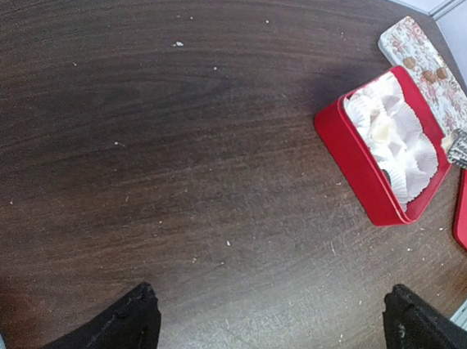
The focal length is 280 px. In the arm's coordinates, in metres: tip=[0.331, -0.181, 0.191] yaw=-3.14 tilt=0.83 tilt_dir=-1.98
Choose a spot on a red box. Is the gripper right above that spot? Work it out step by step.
Red box: at (336, 128)
Going straight down, the gripper lands at: (197, 266)
Gap right in the picture ≈ 0.143 m
Gap up in the picture ≈ 0.157 m
Picture right, in the arm's axes = (cos(yaw), sin(yaw)) = (cos(-3.14), sin(-3.14)) = (-1.000, -0.002)
Picture up, in the arm's axes = (-sin(yaw), cos(yaw)) = (0.002, -1.000)
Move = gap right · picture right + gap up · picture up = 0.143 · (-1.000, -0.002) + 0.157 · (0.002, -1.000) = (-0.143, -0.157) m
New position = tip + move = (0.331, -0.181) + (-0.143, -0.157) = (0.188, -0.338) m
Distance to move = √((-0.143)² + (-0.157)²) = 0.212 m
Lined up (within 0.02 m)? 0.212 ≥ 0.02, so no
